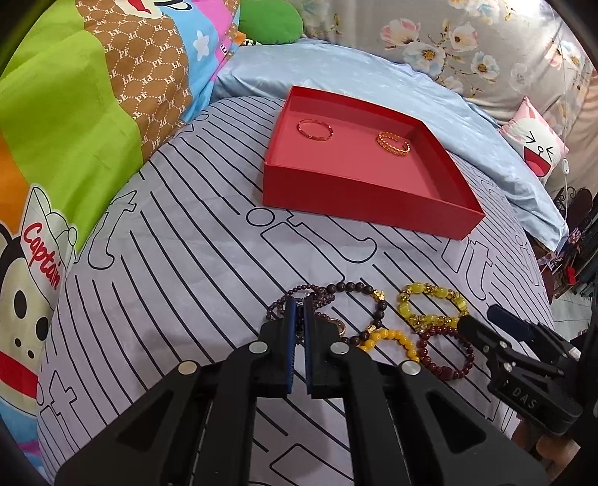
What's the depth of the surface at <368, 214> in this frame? 21.1 cm
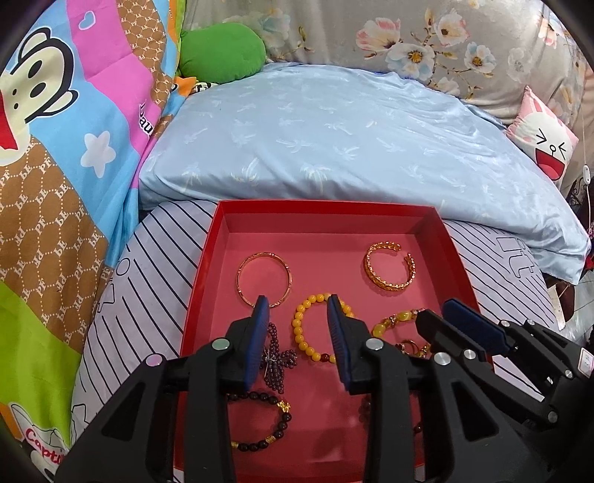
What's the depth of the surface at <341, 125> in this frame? 37.4 cm
